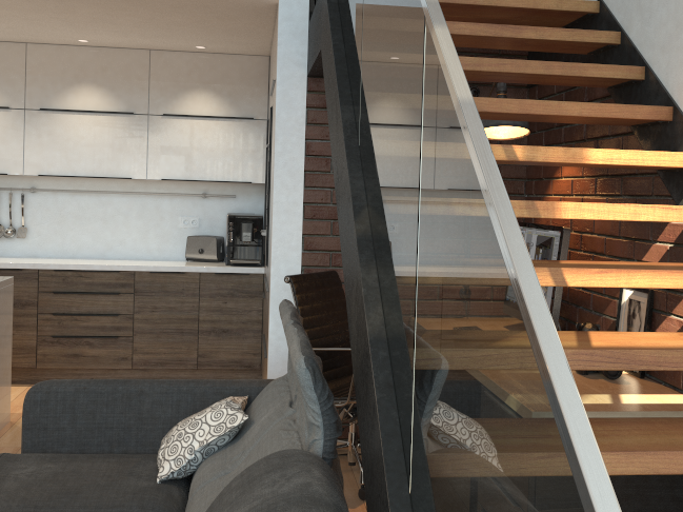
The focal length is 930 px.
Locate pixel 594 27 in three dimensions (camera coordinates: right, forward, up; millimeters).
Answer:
(1105, 3998, 997)

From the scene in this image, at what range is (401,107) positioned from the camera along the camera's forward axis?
2.03 meters

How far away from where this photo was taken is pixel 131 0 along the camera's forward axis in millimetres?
5049

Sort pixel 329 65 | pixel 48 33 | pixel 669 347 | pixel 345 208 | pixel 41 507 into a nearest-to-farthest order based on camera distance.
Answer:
pixel 669 347 < pixel 345 208 < pixel 41 507 < pixel 329 65 < pixel 48 33

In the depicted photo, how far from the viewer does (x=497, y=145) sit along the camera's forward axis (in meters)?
2.92

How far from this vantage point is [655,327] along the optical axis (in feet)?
11.1

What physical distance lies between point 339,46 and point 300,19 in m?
1.60

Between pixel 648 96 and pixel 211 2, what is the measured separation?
8.39 ft

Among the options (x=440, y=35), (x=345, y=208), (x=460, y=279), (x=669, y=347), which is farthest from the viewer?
(x=345, y=208)

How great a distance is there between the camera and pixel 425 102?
1742 millimetres

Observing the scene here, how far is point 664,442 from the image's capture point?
2038mm

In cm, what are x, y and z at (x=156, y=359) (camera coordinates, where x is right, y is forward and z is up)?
(-130, 670, -73)

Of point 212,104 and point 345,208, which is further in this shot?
point 212,104

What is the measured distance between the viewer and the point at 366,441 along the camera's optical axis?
2138mm

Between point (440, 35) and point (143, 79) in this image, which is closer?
point (440, 35)

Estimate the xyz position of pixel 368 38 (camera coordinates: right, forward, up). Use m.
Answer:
(0.08, 2.64, 0.62)

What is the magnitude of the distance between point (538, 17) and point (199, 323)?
3576 mm

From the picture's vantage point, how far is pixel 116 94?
6809 mm

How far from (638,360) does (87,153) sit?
5351mm

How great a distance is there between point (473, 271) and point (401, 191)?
680mm

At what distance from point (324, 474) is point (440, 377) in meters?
0.72

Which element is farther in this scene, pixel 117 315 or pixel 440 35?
pixel 117 315

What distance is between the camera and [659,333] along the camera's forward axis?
2.50m
